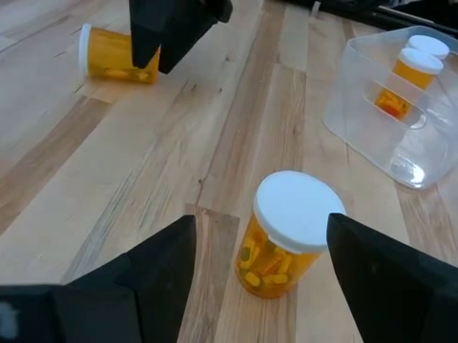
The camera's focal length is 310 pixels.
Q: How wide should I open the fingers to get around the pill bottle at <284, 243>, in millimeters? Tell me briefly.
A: The pill bottle at <284, 243> has a width of 38 millimeters.
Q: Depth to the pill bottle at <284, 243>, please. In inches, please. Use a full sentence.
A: In camera coordinates, the pill bottle at <284, 243> has a depth of 5.6 inches.
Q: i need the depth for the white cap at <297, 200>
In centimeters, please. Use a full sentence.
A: Seen from the camera, the white cap at <297, 200> lies at a depth of 15.5 centimeters.
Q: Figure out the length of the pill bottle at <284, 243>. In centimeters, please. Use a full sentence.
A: Along its longest axis, the pill bottle at <284, 243> measures 7.7 centimeters.
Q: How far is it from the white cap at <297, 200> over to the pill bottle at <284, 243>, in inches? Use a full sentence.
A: As the crow flies, the white cap at <297, 200> to the pill bottle at <284, 243> is 0.9 inches.
